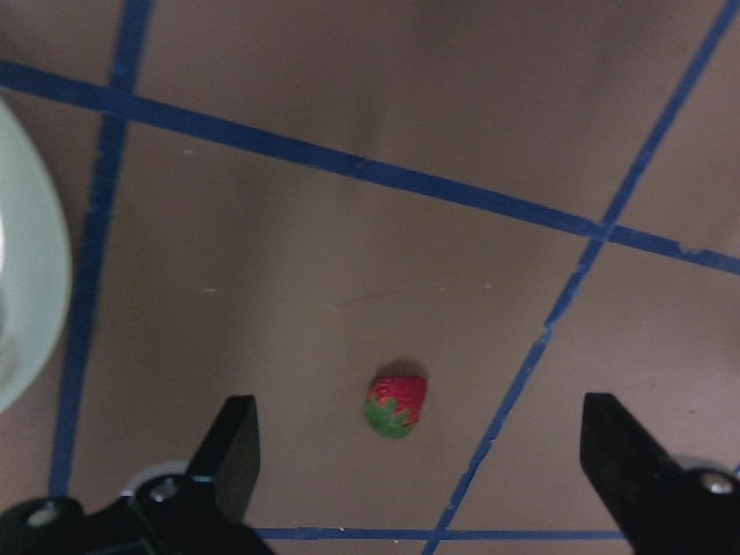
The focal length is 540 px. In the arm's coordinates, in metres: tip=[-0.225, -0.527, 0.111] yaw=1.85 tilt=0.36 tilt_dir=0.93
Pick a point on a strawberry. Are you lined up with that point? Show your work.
Strawberry: pixel (394, 401)
Where the gripper would land: (354, 247)
Offset right in the image ≈ 0.018 m
Offset up in the image ≈ -0.097 m
Image right, in the arm's axes = (cos(yaw), sin(yaw)) = (cos(1.85), sin(1.85)) = (-0.276, 0.961)
Image up, in the arm's axes = (-sin(yaw), cos(yaw)) = (-0.961, -0.276)
Move = offset right × image right + offset up × image up = 0.018 × (-0.276, 0.961) + (-0.097) × (-0.961, -0.276) = (0.088, 0.044) m
Goal = tip + move = (-0.225, -0.527) + (0.088, 0.044) = (-0.137, -0.483) m
Length of the move = √(0.088² + 0.044²) = 0.098 m
Lined up (within 0.02 m)? 0.098 ≥ 0.02, so no
